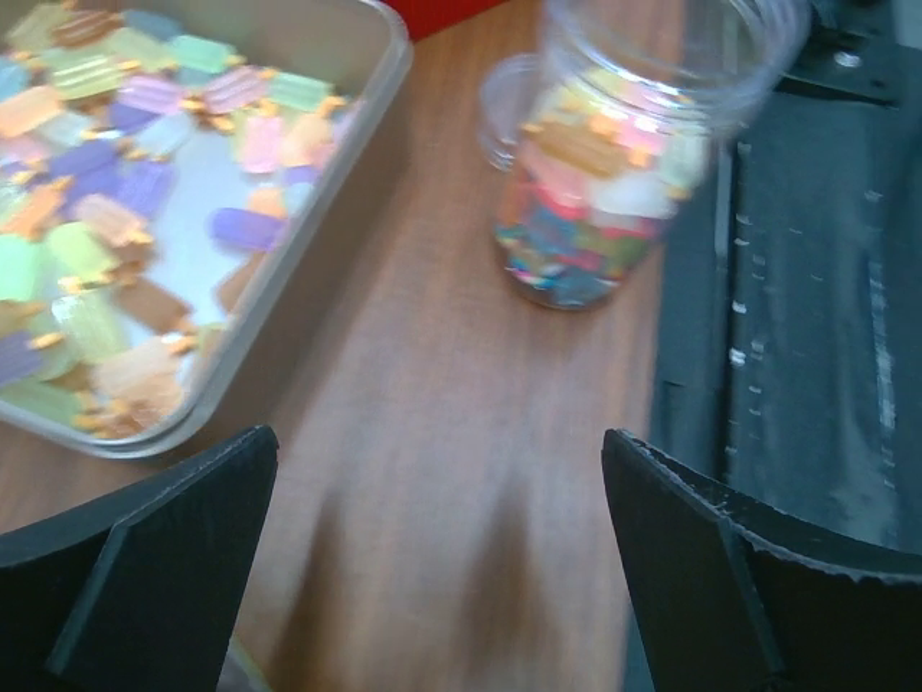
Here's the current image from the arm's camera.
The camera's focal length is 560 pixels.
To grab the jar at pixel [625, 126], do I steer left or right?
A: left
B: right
B

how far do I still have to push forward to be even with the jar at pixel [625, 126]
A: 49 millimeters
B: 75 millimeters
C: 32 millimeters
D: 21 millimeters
B

